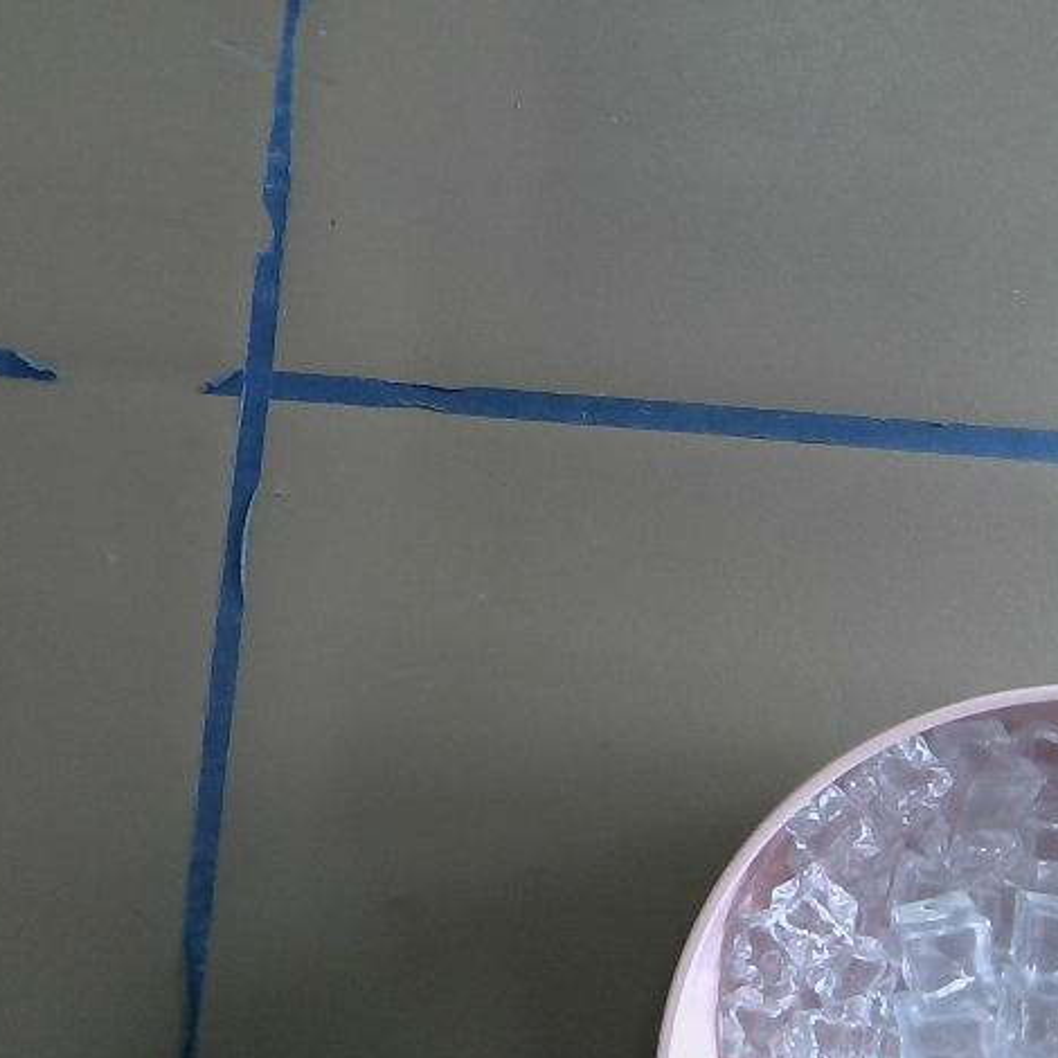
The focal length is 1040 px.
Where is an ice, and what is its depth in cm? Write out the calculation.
Location: (942, 933)
Opposite edges: (937, 897), (953, 997)
Apparent span = sqrt((953 - 937)^2 + (997 - 897)^2) = 101 px
Real span ≈ 2.7 cm
Distance = focal length * real span / apparent span = 1040 * 2.7 / 101 = 27.8 cm
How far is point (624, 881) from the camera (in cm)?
34.6
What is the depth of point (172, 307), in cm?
36.6
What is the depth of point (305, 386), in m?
0.361
